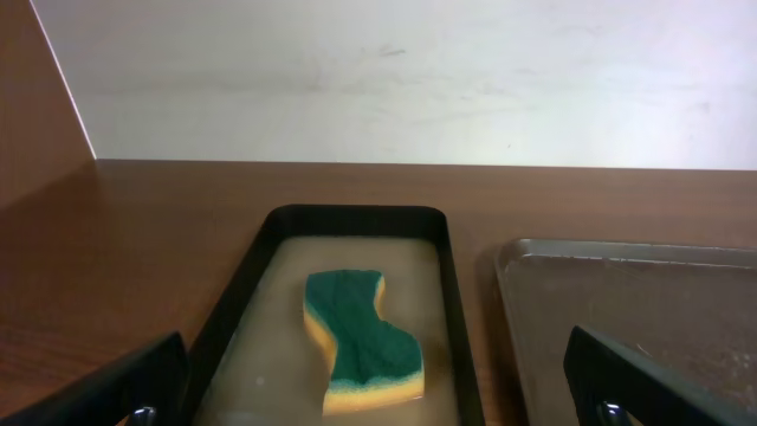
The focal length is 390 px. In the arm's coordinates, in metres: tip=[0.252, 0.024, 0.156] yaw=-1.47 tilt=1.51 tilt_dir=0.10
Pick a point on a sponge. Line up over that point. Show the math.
Sponge: at (374, 356)
Going straight down, the gripper lands: below the image
Offset right in the image ≈ -0.003 m
Offset up in the image ≈ 0.109 m
Image right, in the arm's axes = (cos(yaw), sin(yaw)) = (cos(-1.47), sin(-1.47)) = (0.101, -0.995)
Image up, in the arm's axes = (-sin(yaw), cos(yaw)) = (0.995, 0.101)
Move = offset right × image right + offset up × image up = -0.003 × (0.101, -0.995) + 0.109 × (0.995, 0.101) = (0.108, 0.014) m
Target = tip + move = (0.252, 0.024) + (0.108, 0.014) = (0.360, 0.038) m
Distance to move = √(0.108² + 0.014²) = 0.109 m
Lined up before the move (within 0.02 m)? 0.109 ≥ 0.02, so no
